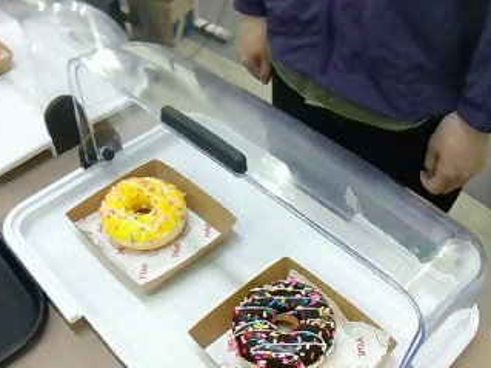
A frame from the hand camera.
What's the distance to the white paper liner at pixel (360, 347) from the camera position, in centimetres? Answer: The camera is 47.9 cm from the white paper liner at pixel (360, 347).
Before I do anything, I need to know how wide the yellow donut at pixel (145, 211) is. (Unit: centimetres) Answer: Approximately 9.3 cm.
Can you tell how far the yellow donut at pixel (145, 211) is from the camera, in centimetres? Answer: Around 61.1 cm.
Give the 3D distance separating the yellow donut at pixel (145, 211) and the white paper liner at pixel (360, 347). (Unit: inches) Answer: It's about 10.7 in.
